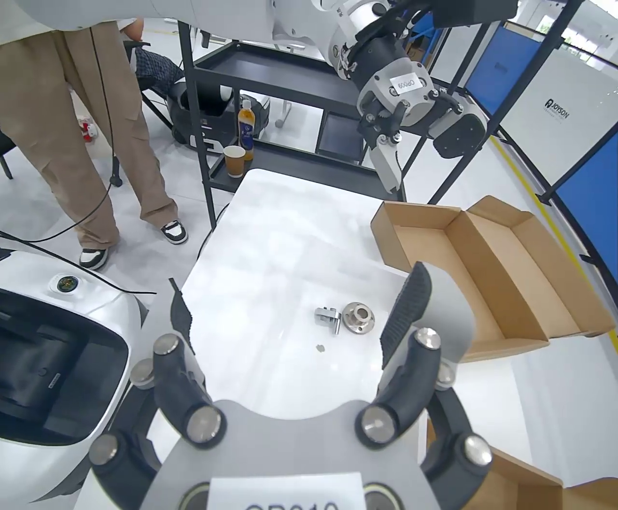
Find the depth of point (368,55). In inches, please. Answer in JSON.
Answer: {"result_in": 9.0}
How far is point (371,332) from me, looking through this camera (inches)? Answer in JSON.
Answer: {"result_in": 14.6}
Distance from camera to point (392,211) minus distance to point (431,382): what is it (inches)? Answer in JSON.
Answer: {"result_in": 17.0}
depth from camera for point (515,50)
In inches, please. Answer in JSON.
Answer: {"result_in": 80.3}
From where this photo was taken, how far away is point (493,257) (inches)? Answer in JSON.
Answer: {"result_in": 17.5}
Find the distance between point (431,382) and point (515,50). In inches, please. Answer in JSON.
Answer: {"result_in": 139.3}
